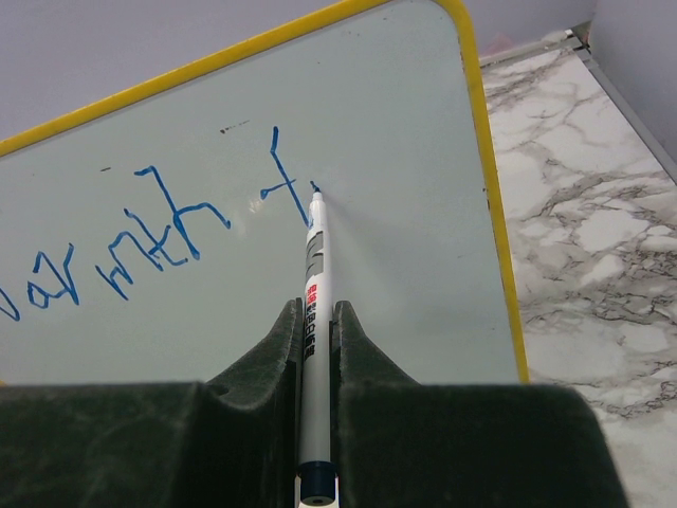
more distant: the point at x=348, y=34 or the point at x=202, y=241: point at x=202, y=241
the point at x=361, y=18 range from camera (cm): 16.9
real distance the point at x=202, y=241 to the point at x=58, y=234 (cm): 7.7
